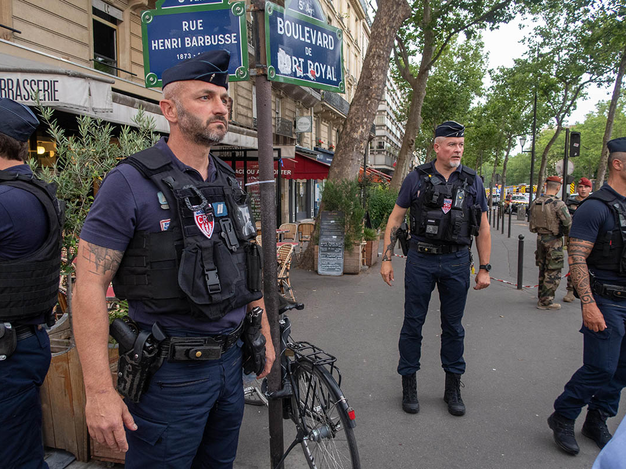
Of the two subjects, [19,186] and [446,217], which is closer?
[19,186]

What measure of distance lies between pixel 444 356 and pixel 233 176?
8.29 ft

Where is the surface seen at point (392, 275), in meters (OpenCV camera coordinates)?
(0.68, 0.35, 3.97)

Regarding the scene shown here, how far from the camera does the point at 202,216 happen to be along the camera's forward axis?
173cm

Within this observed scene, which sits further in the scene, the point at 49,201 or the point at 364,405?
the point at 364,405

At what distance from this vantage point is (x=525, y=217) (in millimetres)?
31409

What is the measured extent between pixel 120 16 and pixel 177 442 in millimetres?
12610

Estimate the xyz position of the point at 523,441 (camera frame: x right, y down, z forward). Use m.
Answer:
(1.52, 1.49, 3.39)

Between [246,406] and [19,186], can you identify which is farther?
[246,406]

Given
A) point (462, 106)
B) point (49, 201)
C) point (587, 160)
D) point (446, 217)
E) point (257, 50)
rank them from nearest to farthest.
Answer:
1. point (49, 201)
2. point (257, 50)
3. point (446, 217)
4. point (462, 106)
5. point (587, 160)

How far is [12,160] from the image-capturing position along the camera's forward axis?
227 cm

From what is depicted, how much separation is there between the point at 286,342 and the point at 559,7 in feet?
77.3

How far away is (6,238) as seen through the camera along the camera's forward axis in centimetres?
203

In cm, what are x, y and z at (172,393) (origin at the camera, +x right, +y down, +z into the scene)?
(-51, 58, 169)

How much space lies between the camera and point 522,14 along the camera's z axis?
60.2ft

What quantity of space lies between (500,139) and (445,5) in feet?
87.9

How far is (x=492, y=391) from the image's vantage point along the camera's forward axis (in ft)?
13.8

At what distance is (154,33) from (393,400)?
10.9ft

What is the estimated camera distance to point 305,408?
284 centimetres

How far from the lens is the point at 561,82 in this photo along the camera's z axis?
83.5 ft

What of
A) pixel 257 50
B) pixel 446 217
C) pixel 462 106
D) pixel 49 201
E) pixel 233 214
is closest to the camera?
pixel 233 214

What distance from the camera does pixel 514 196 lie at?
5419 cm

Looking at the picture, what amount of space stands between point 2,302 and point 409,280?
2781 mm
